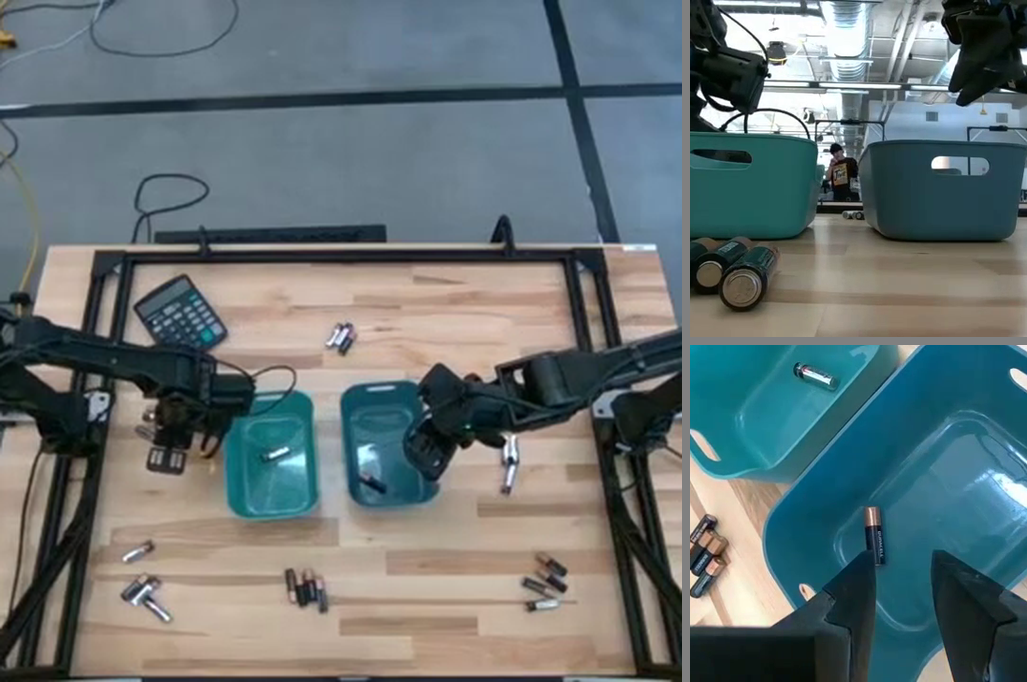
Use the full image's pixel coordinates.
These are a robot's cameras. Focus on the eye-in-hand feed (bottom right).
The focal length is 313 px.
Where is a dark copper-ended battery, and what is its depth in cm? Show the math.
Pixel: (872, 534)
Edges: (871, 506), (876, 565)
Span in the image = √((876 − 871)² + (565 − 506)²) = 59 px
Real span ≈ 4.9 cm
Distance from the camera = focal length × real span ÷ span in the image = 313 × 4.9 ÷ 59 = 26.0 cm
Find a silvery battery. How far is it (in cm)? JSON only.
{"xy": [815, 374], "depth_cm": 30.6}
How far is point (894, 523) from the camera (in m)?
0.265
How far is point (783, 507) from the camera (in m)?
0.219
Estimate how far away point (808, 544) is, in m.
0.253
